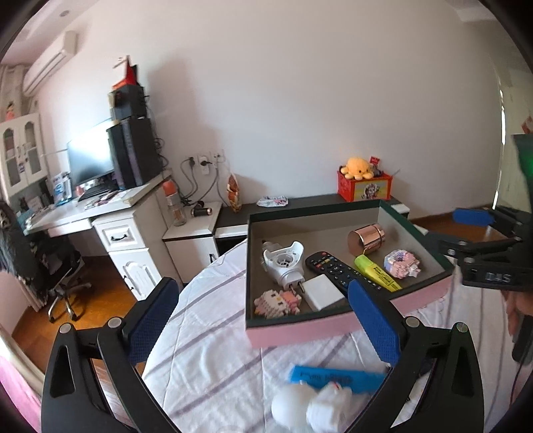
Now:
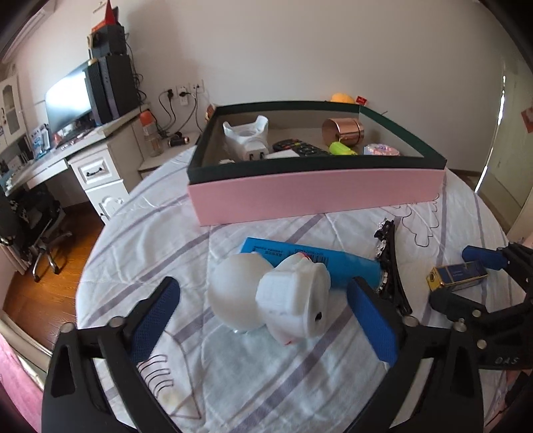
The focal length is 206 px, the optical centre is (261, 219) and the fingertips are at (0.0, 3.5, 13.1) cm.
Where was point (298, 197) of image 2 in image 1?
[331, 329]
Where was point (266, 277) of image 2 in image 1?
[313, 405]
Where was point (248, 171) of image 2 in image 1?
[290, 320]
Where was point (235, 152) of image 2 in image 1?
[275, 278]
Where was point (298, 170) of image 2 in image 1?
[330, 315]
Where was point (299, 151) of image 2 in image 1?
[329, 271]
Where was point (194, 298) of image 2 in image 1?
[256, 407]
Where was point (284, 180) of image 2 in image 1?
[321, 323]
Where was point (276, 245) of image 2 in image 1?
[316, 371]
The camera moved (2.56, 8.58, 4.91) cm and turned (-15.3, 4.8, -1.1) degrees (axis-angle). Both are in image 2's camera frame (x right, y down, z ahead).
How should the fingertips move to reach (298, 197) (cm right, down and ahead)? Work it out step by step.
Match in image 1: (331, 329)
Lens distortion: too large to triangulate
Estimated depth ≈ 17.4 cm
Right of the camera = (x - centre x) * depth / focal length = (298 - 261) * 17.4 / 206 = 3.1 cm
Down from the camera = (y - centre y) * depth / focal length = (197 - 219) * 17.4 / 206 = -1.9 cm
From the fingertips = (right, down, depth) - fingertips = (3.1, -1.9, 17.4) - (0.0, 3.5, 13.1) = (3.1, -5.4, 4.3) cm
Is that point where the fingertips would close? no
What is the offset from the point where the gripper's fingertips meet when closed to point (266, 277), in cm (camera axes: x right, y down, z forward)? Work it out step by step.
Match in image 1: (313, 405)
Lens distortion: too large to triangulate
Estimated depth ≈ 9.4 cm
Right of the camera = (x - centre x) * depth / focal length = (266 - 261) * 9.4 / 206 = 0.2 cm
Down from the camera = (y - centre y) * depth / focal length = (277 - 219) * 9.4 / 206 = 2.6 cm
From the fingertips = (right, down, depth) - fingertips = (0.2, 2.6, 9.4) - (0.0, 3.5, 13.1) = (0.2, -0.9, -3.7) cm
Is that point where the fingertips would close? maybe
